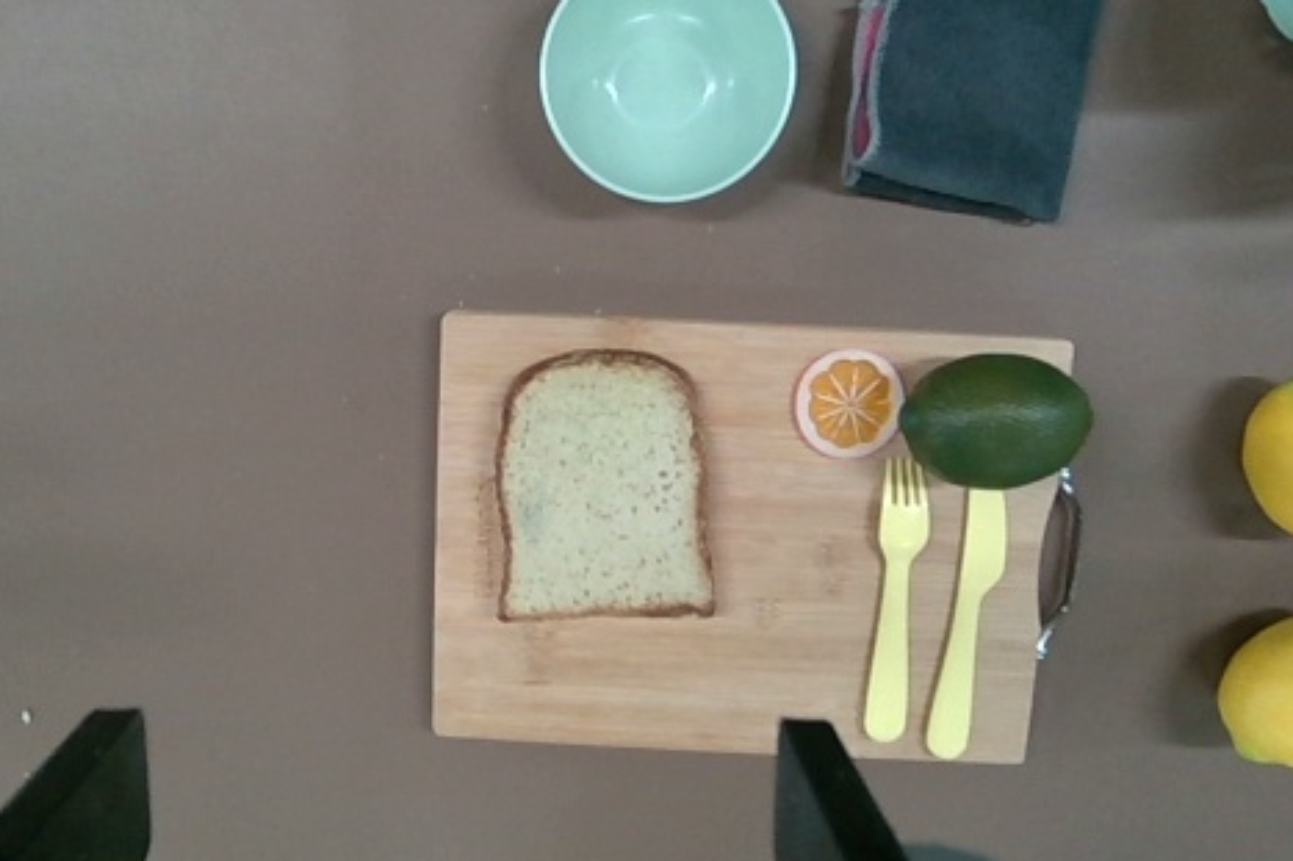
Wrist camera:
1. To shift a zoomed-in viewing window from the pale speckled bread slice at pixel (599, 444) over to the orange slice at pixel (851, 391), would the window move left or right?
right
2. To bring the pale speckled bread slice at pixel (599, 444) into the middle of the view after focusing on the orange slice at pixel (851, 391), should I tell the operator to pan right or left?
left
